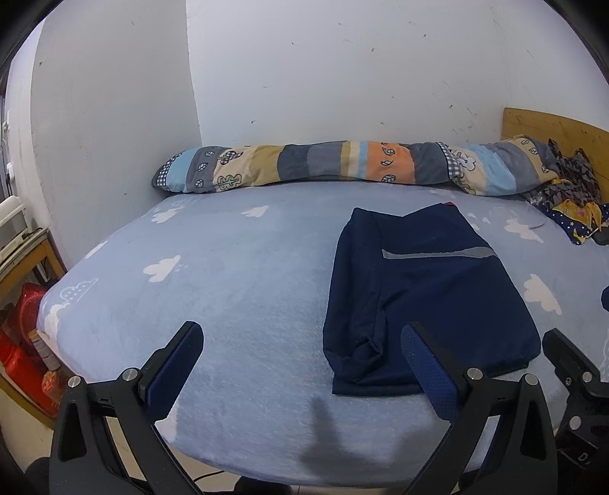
The distance between the camera and point (233, 409) comes out to 0.19m.
Looking through the camera, the light blue cloud-print bed at pixel (228, 289) is about 0.36m away.
Of the rolled patchwork quilt at pixel (343, 163) and the navy garment at pixel (426, 300), the one with the larger depth is the rolled patchwork quilt.
